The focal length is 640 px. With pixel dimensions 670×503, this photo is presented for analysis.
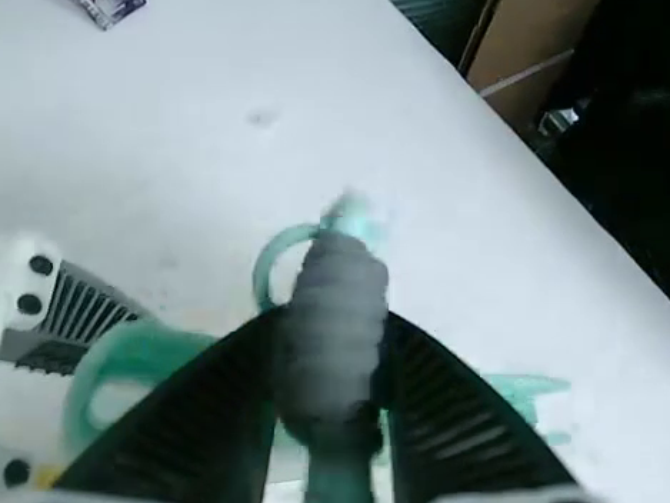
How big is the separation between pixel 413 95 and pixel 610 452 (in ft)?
1.050

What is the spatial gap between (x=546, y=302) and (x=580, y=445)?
10.4 cm

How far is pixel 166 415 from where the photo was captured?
0.103m

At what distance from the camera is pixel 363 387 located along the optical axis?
0.382 ft

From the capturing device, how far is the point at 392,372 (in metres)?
0.118

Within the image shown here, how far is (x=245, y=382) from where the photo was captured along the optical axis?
0.113 metres

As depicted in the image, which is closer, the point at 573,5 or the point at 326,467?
the point at 326,467

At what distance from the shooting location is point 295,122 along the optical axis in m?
0.494

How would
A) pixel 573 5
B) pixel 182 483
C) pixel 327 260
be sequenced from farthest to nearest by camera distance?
pixel 573 5 → pixel 327 260 → pixel 182 483

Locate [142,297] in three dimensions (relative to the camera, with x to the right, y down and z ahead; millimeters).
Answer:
(-110, 26, 376)

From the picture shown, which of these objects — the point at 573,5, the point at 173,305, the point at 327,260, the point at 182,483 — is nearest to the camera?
the point at 182,483

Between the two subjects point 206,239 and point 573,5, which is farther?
point 573,5

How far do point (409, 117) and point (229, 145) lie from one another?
16.4 cm

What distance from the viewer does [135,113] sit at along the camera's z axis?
1.473 feet

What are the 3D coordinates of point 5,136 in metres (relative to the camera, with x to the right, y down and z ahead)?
(-0.205, -0.072, 0.407)

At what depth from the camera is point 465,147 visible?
0.541m

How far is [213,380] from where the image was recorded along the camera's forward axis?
113 millimetres

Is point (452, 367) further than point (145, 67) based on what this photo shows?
No

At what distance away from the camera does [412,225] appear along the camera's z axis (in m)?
0.474

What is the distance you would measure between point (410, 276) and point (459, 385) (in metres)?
0.340

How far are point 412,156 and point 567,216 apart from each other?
5.61 inches

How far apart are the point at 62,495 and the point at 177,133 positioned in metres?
0.392

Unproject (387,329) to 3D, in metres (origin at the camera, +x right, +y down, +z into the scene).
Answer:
(0.011, 0.015, 0.129)
